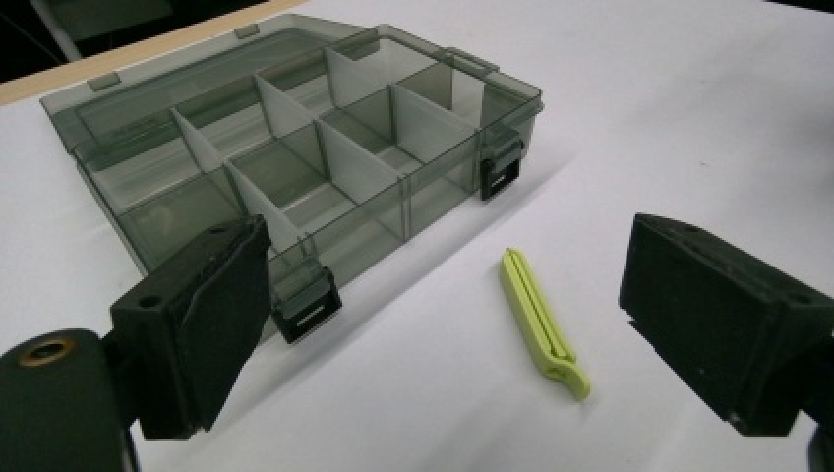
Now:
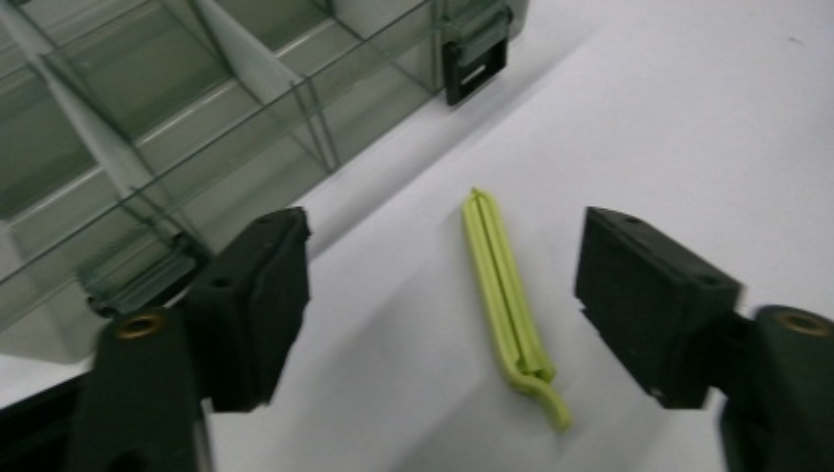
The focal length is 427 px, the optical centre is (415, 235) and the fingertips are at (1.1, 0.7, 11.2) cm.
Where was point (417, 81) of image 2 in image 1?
[459, 186]
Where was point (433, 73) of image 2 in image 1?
[472, 179]
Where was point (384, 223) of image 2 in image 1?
[443, 274]
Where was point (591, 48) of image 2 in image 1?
[573, 166]
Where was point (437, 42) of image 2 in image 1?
[477, 159]
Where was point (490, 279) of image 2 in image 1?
[526, 302]
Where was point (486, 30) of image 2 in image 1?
[508, 152]
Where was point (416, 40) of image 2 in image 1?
[465, 157]
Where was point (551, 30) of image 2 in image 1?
[546, 155]
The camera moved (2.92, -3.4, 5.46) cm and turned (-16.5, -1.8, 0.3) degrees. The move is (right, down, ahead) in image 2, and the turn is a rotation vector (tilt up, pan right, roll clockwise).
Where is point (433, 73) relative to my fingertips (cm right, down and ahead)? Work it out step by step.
In image 1: (472, 179)
Lens distortion: small
Corrected for the turn = (472, 179) rotated by (16.5, 1.8, -0.3) degrees = (491, 44)
Parallax in x = 491 - 433 = 58 px
Pixels from centre = 491 - 415 = 76 px
Depth = (focal length * move right - pixels from centre * move ahead) / parallax = (427 * 2.92 - 76 * 5.46) / 58 = (1246.84 - 414.96) / 58 = 831.88 / 58 = 14.3 cm
Right of the camera = (x - centre x) * depth / focal length = (433 - 415) * 14.3 / 427 = 0.6 cm
Down from the camera = (y - centre y) * depth / focal length = (73 - 235) * 14.3 / 427 = -5.4 cm
From the fingertips = (right, down, depth) - fingertips = (0.6, -5.4, 14.3) - (1.1, 0.7, 11.2) = (-0.5, -6.1, 3.1) cm
If I closed now, would that point be between the fingertips? no
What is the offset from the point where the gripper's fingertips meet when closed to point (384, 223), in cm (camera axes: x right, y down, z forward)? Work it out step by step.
In image 1: (443, 274)
Lens distortion: small
Corrected for the turn = (443, 274) rotated by (16.5, 1.8, -0.3) degrees = (457, 150)
Parallax in x = 457 - 384 = 73 px
Pixels from centre = 457 - 415 = 42 px
Depth = (focal length * move right - pixels from centre * move ahead) / parallax = (427 * 2.92 - 42 * 5.46) / 73 = (1246.84 - 229.32) / 73 = 1017.52 / 73 = 13.9 cm
Right of the camera = (x - centre x) * depth / focal length = (384 - 415) * 13.9 / 427 = -1.0 cm
Down from the camera = (y - centre y) * depth / focal length = (223 - 235) * 13.9 / 427 = -0.4 cm
From the fingertips = (right, down, depth) - fingertips = (-1.0, -0.4, 13.9) - (1.1, 0.7, 11.2) = (-2.1, -1.1, 2.7) cm
If I closed now, would that point be between the fingertips? no
